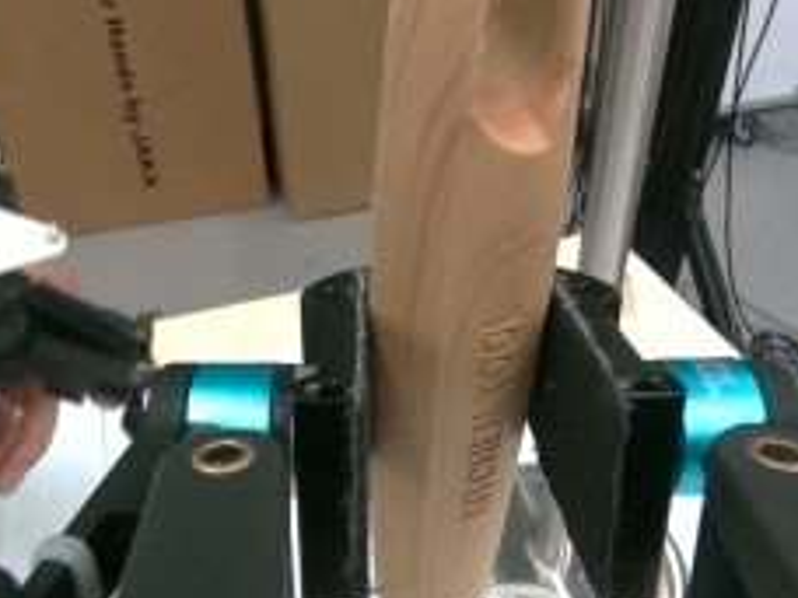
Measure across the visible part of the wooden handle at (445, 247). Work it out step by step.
Real span ≈ 2.1 cm
Endpoints: (377, 241), (551, 258)
Apparent span = √((551 - 377)² + (258 - 241)²) = 175 px
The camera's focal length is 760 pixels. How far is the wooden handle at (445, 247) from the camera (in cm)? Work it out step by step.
Depth = focal length × real span / apparent span = 760 × 2.1 / 175 = 9.1 cm
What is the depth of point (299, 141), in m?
1.863
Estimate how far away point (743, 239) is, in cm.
185.3
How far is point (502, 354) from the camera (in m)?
0.095
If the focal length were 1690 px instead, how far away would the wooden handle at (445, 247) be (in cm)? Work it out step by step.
Depth = focal length × real span / apparent span = 1690 × 2.1 / 175 = 20.3 cm
